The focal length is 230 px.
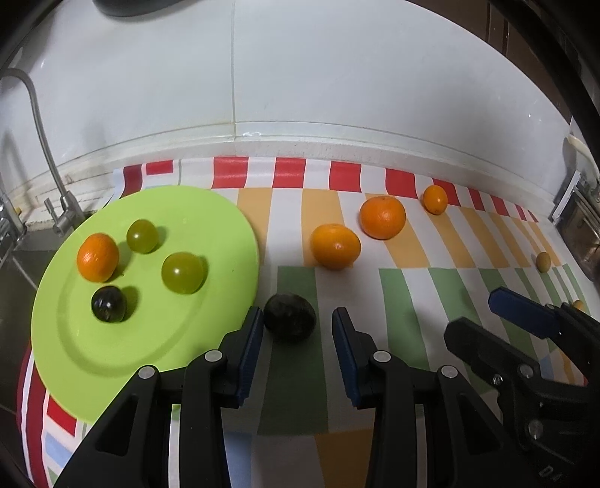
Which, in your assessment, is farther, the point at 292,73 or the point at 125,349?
the point at 292,73

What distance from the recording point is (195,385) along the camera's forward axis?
0.202 ft

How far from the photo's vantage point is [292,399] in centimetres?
10.7

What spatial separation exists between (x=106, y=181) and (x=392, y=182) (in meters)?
0.399

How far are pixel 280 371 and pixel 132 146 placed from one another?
320 mm

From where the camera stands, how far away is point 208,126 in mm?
230

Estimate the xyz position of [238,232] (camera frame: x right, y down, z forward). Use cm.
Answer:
(-4.4, -1.7, 16.6)

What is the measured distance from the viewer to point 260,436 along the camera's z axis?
9.2cm

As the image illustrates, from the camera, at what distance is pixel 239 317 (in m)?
0.121

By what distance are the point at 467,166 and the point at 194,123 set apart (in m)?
0.381

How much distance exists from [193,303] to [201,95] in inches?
8.87

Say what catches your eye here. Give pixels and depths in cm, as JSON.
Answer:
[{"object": "dark grape", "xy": [109, 304], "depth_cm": 10.9}, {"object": "dark round fruit", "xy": [289, 317], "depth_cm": 11.6}, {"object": "green plate", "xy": [210, 225], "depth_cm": 17.7}]

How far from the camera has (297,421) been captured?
0.099 meters

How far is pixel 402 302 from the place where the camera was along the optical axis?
15.3cm

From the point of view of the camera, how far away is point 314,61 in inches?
7.08

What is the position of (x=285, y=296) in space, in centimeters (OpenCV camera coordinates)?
(-0.7, 2.2, 12.3)

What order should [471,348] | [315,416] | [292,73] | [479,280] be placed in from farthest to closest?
[292,73] > [479,280] > [315,416] > [471,348]

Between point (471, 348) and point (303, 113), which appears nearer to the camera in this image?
point (471, 348)
